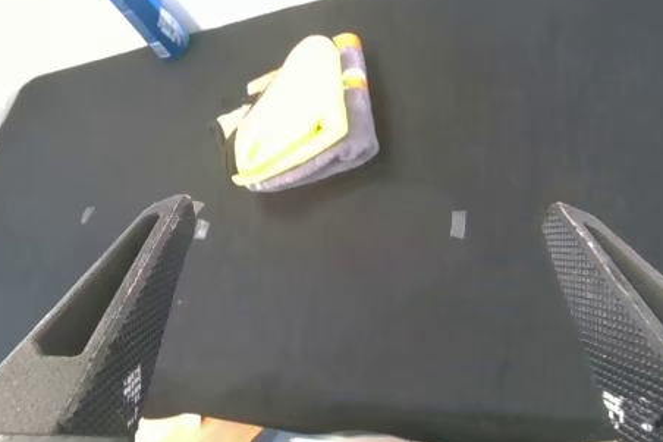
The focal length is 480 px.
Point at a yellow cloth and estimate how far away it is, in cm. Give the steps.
Position in the image: (294, 125)
Edge pixels: (235, 160), (340, 73)
Size in pixels = sqrt((340 - 235)**2 + (160 - 73)**2) = 136 px
Physical size ~ 15.1 cm
Depth = focal length * physical size / size in pixels = 480 * 15.1 / 136 = 53.3 cm
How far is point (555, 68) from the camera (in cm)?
51.7
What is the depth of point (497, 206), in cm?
46.7
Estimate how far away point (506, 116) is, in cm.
51.2
